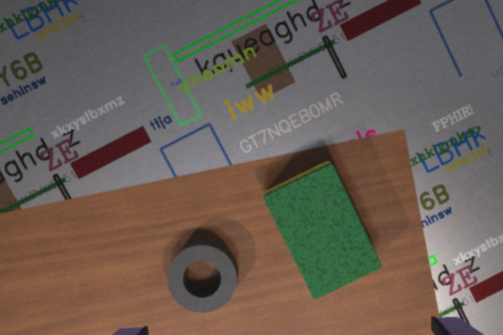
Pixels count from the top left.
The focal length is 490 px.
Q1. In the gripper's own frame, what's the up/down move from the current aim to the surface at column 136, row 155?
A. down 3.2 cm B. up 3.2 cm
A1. B

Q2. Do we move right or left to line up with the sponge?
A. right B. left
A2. A

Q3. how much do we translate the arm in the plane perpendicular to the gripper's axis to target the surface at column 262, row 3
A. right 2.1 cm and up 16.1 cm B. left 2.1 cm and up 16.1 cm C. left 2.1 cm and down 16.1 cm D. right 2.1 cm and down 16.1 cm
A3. B

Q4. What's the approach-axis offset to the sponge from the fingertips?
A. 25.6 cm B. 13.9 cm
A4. A

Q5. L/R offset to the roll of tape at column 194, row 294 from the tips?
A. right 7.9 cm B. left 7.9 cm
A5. B

